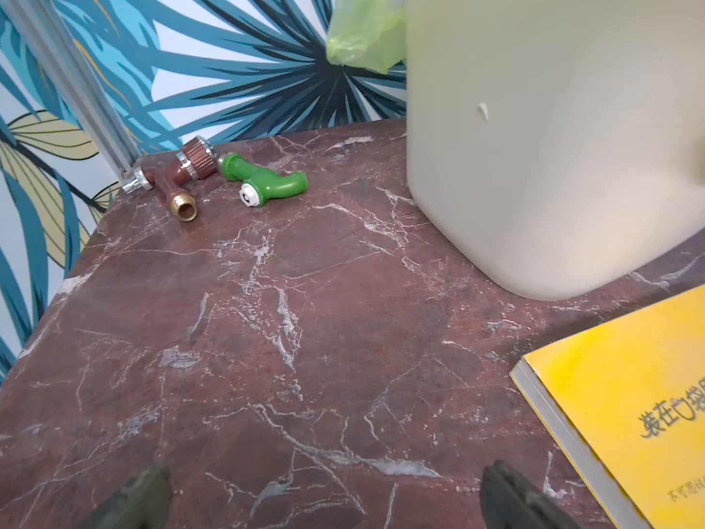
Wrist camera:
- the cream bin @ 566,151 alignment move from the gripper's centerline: right by 4.4 in / up by 2.9 in
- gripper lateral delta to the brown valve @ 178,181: left by 6.3 in
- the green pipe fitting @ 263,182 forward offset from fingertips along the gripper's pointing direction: 10.7 in
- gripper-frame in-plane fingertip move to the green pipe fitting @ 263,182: left by 2.4 in / up by 1.2 in
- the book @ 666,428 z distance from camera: 6.3 in
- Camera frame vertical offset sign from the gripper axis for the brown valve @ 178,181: up
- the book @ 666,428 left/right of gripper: right
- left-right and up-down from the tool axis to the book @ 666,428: right by 6.7 in / down by 1.6 in
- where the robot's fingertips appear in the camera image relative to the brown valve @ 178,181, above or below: below
